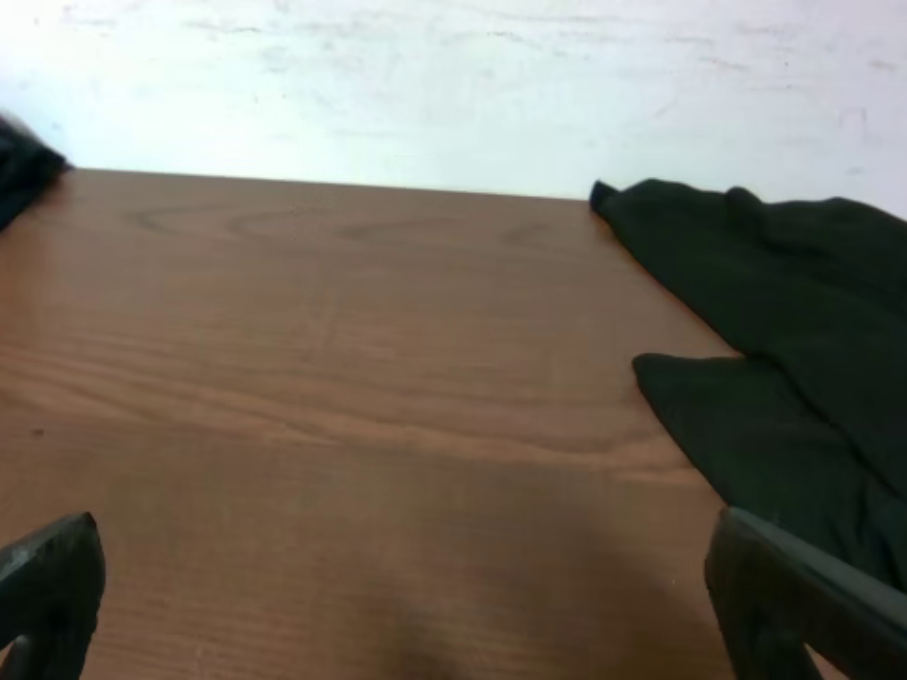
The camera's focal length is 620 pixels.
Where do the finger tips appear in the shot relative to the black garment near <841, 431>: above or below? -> below
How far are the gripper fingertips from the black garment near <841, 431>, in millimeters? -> approx 329mm
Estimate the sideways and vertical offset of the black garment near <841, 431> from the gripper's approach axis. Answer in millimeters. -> right: 234mm, then down: 109mm
